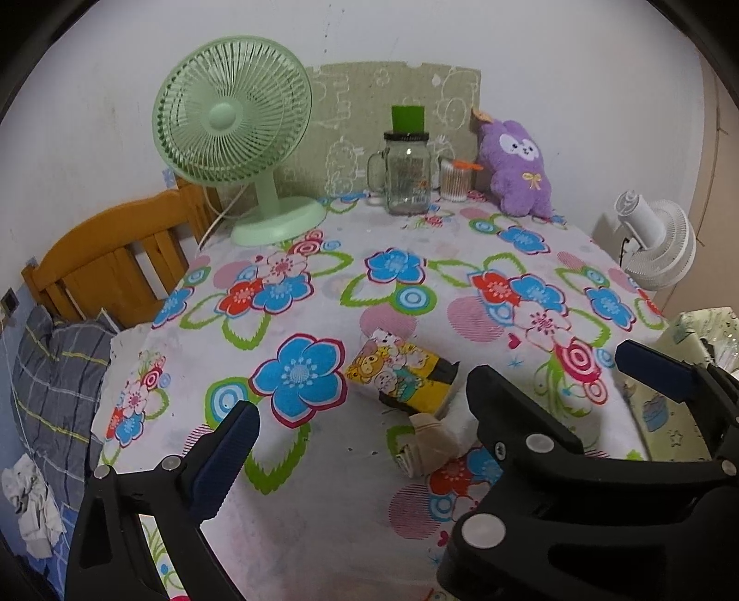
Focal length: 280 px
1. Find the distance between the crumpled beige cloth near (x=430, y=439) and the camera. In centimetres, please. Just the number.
16.1
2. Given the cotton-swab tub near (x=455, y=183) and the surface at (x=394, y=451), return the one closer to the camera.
surface at (x=394, y=451)
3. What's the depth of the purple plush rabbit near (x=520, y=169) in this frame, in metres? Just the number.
0.413
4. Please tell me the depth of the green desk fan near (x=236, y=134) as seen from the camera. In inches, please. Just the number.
10.1
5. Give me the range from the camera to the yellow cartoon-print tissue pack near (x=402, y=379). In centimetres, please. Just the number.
19.4
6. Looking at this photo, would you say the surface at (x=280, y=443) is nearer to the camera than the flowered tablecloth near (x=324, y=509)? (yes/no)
no
